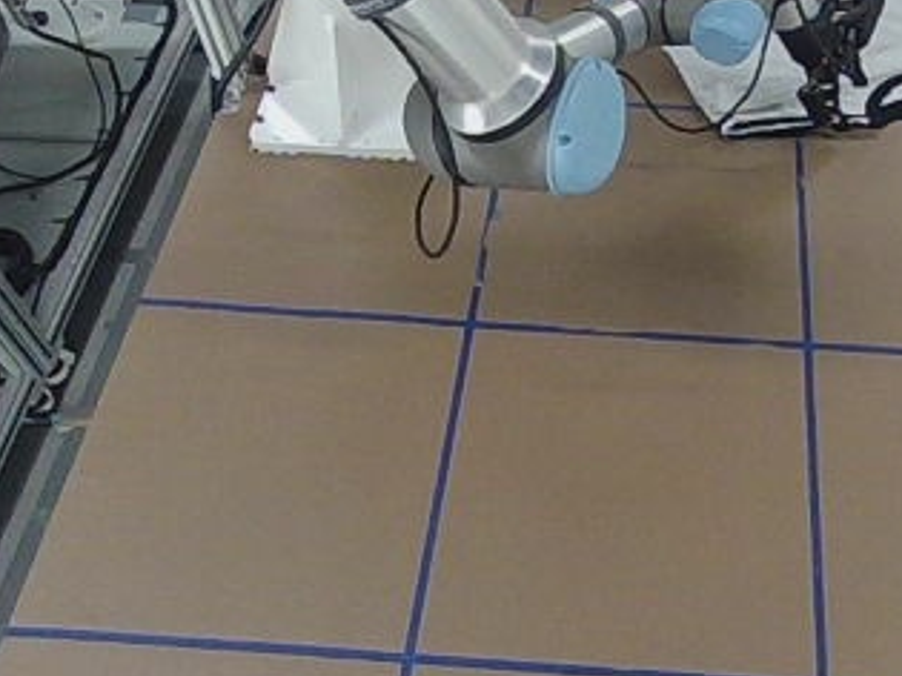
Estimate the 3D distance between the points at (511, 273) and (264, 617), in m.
0.491
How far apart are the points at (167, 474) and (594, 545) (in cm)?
46.7
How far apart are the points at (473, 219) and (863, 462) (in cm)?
57.1
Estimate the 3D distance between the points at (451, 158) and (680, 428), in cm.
40.7
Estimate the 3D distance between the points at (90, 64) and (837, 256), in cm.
210.3
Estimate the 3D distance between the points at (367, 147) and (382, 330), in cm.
29.9
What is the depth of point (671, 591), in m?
1.062
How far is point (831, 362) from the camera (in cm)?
122.4
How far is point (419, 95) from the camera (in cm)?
95.9
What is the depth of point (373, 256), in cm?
131.2
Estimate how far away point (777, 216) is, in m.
1.355
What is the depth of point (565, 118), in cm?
86.4
